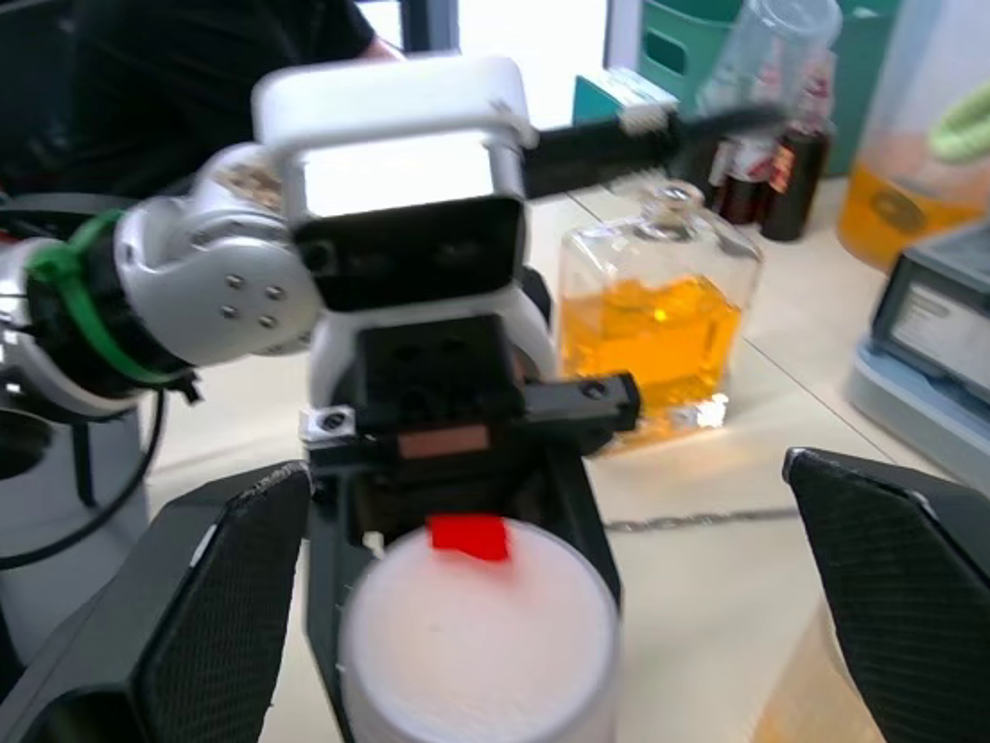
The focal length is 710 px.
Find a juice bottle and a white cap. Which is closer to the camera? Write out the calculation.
Juice bottle: at (659, 282), depth ≈ 35.3 cm
White cap: at (479, 664), depth ≈ 9.5 cm
Compare the depths: 9.5 < 35.3
Closer: white cap
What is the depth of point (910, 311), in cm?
40.6
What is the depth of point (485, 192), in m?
0.12
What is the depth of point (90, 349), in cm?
22.9
